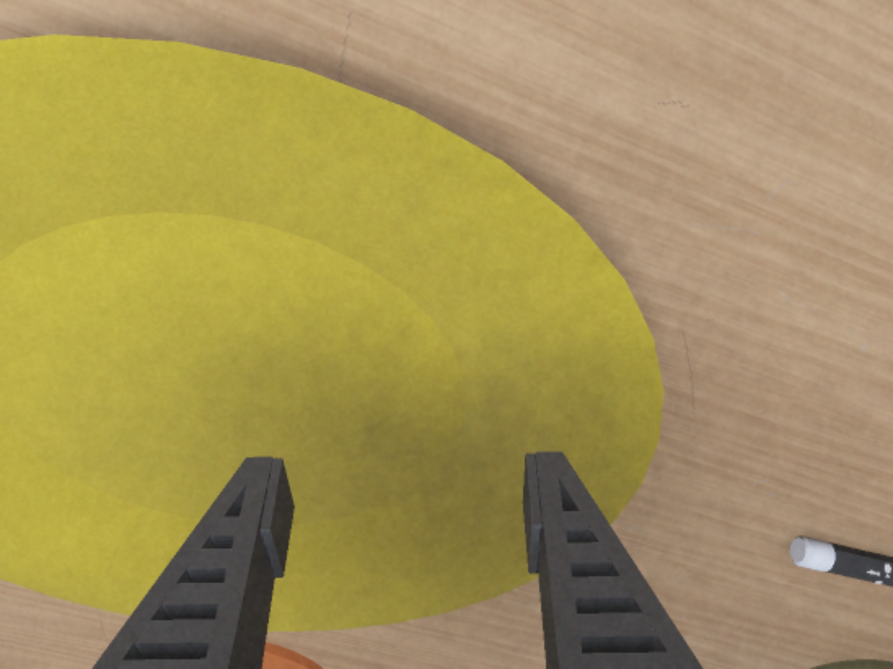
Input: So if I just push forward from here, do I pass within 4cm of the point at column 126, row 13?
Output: No
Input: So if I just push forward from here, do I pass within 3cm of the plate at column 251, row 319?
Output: No
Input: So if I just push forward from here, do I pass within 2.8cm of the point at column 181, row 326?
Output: No
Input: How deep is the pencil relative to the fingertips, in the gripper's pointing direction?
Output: Measured along the approach axis, the fingertips are short of the pencil by 6.0cm.
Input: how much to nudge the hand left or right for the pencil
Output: The left/right displacement of the pencil relative to the tool tip is 15.0cm right.
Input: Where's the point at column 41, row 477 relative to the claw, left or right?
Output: To reach the point at column 41, row 477, the hand has to go left.
